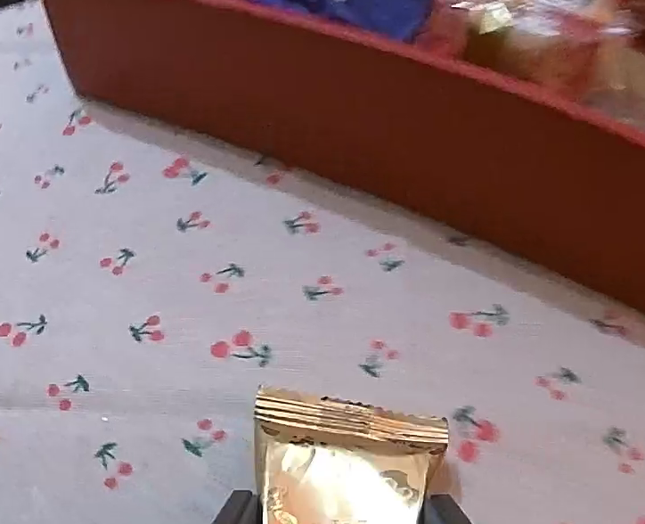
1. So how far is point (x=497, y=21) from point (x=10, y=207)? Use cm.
19.7 cm
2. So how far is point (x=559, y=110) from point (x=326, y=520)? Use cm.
12.7 cm
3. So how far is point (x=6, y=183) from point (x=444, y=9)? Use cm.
18.8 cm
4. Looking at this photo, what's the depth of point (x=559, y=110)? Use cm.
17.8 cm
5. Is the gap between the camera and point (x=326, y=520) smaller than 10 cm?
no
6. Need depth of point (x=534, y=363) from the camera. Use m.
0.205 m
